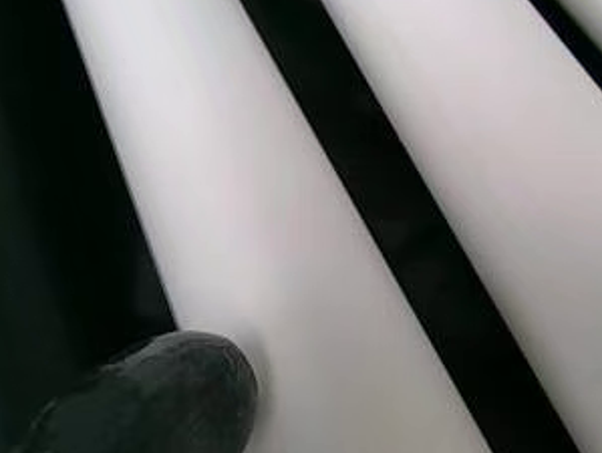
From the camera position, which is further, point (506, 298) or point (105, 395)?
point (506, 298)

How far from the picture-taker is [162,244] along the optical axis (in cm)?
12.9

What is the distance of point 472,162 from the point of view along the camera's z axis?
4.67 inches

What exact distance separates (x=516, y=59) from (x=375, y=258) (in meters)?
0.038

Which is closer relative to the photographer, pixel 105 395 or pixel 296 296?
pixel 105 395

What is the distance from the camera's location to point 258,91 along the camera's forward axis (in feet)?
0.458

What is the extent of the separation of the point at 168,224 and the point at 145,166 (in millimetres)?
12

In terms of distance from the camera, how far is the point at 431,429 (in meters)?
0.101

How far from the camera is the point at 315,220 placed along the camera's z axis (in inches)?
4.78

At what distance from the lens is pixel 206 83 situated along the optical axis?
0.139 m

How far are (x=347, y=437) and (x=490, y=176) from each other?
0.141 feet

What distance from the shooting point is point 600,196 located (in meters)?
0.107

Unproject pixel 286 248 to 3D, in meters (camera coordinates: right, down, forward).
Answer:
(-0.002, 0.003, 0.118)

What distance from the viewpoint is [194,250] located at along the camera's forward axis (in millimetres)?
123

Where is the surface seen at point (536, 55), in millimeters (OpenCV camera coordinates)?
(37, -27, 124)

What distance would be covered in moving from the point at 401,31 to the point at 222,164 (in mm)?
37

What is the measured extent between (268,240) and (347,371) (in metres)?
0.024

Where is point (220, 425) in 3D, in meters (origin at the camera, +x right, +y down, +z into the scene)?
(-0.009, 0.022, 0.091)

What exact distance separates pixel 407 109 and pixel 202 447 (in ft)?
0.224

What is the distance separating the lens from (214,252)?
0.120m
